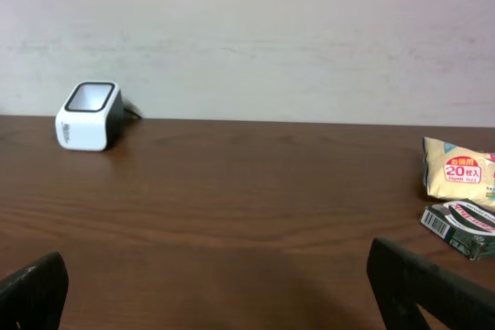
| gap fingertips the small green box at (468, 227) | 13.9 inches |
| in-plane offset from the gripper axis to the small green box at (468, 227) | right: 10.8 inches, then down: 4.7 inches |
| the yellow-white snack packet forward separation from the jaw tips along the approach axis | 10.2 inches |
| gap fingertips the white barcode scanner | 17.6 inches |
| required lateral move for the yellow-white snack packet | right |
